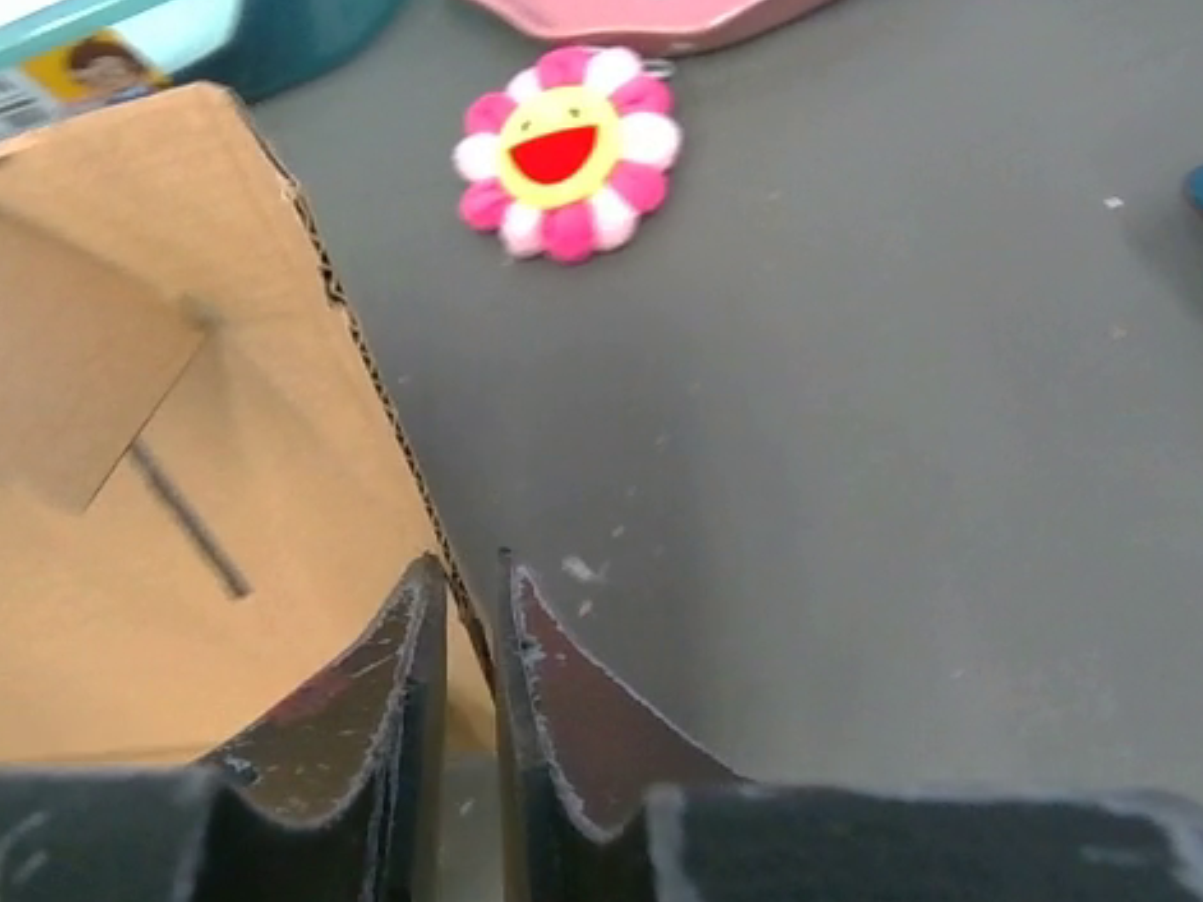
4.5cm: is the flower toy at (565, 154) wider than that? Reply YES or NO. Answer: YES
